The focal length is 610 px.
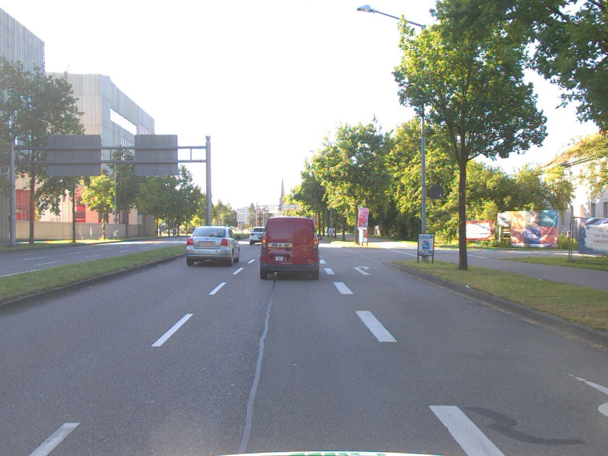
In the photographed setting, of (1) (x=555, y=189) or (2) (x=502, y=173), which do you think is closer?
(1) (x=555, y=189)

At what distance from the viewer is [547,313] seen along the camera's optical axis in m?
10.5

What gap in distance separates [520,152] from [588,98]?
9368mm

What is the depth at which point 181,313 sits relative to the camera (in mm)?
10857

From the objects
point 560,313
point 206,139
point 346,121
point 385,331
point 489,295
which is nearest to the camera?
point 385,331

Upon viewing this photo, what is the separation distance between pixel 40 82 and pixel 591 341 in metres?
47.0

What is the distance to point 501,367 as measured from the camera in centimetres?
688

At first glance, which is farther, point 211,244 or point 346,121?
point 346,121

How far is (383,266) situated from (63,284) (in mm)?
14491

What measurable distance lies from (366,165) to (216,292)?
114ft

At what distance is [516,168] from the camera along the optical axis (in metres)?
49.9

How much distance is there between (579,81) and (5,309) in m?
10.2

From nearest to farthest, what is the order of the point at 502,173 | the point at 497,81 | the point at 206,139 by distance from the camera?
the point at 497,81, the point at 206,139, the point at 502,173

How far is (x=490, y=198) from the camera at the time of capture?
173 ft

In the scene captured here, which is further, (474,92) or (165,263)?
(165,263)

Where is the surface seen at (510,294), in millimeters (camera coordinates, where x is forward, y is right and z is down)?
(12843, 4315, 1329)

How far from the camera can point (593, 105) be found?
10171mm

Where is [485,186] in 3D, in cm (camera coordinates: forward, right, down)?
(5213, 1547, -340)

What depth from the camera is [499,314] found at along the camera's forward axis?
36.8ft

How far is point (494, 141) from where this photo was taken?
1886 centimetres

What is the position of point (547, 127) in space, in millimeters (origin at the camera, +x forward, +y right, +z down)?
(19380, 7688, -3027)

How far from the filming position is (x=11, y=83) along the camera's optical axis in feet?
152

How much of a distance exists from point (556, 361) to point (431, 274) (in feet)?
38.2
